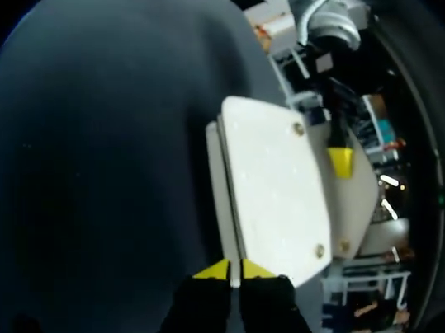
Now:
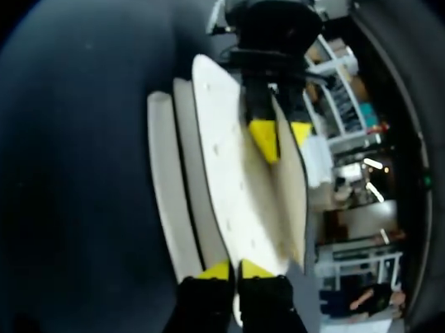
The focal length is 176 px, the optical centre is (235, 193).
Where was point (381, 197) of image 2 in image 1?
[395, 215]
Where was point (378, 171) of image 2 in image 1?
[394, 188]
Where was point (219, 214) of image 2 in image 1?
[238, 213]
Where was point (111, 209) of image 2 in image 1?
[153, 203]
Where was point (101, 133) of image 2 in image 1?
[147, 142]
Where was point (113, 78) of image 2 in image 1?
[155, 95]
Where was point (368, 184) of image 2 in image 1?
[383, 201]
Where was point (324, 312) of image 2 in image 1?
[327, 327]
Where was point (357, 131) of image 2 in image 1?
[374, 147]
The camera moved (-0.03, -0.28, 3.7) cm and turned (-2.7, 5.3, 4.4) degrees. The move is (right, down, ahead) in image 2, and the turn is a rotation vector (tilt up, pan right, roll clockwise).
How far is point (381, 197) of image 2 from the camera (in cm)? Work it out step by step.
Same point in image 1: (395, 215)
Lens distortion: too large to triangulate
Estimated depth ≈ 310.6 cm
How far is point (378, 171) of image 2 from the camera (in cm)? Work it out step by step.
Same point in image 1: (394, 188)
Lens distortion: too large to triangulate
Estimated depth ≈ 306.6 cm
